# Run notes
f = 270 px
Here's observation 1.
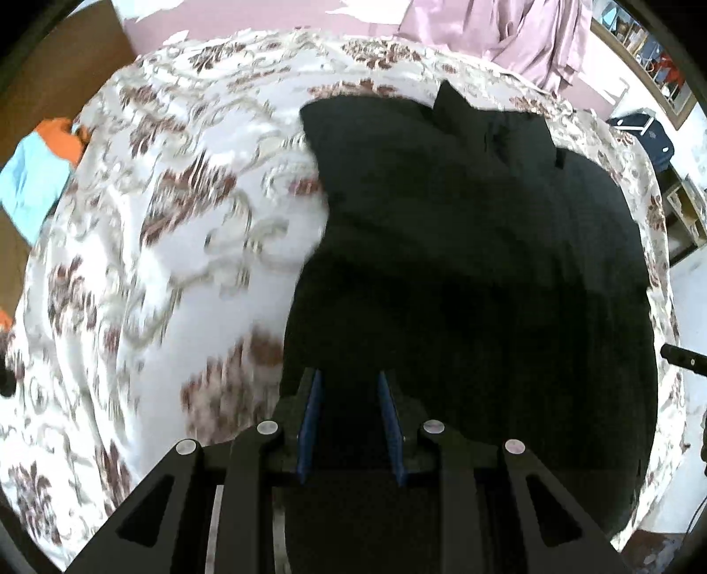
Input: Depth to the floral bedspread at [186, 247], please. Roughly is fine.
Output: I'd say 8 in.
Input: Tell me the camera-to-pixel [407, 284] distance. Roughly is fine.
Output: 7 in.
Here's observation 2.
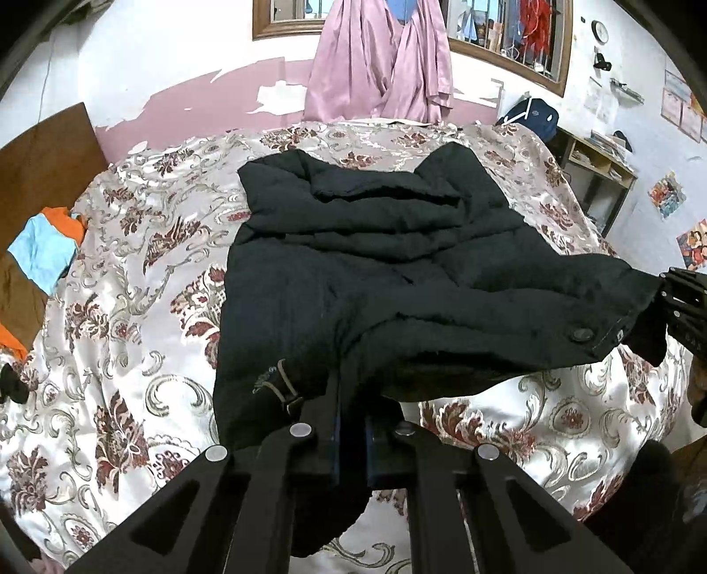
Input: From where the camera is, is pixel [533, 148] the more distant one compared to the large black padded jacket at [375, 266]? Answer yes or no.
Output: yes
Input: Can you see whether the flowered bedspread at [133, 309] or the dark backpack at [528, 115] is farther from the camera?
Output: The dark backpack is deeper.
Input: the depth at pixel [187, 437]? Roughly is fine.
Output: The camera is 8 in from pixel [187, 437].
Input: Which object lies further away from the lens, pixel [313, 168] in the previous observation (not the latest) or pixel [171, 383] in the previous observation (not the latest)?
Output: I think pixel [313, 168] in the previous observation (not the latest).
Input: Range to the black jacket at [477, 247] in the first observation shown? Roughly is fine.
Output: Around 7 in.
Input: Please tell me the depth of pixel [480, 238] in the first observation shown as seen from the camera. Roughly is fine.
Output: Approximately 7 in.
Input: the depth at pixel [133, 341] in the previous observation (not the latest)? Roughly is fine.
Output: Pixel [133, 341] in the previous observation (not the latest) sits about 8 in away.
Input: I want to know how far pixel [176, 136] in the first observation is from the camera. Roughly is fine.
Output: Looks like 13 in.
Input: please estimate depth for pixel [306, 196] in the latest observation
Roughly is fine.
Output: Approximately 15 in.
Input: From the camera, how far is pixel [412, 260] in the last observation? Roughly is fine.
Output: 16 in.
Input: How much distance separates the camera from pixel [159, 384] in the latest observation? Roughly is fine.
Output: It's about 8 in away.
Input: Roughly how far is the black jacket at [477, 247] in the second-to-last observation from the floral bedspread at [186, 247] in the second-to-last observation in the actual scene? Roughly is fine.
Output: About 10 in.
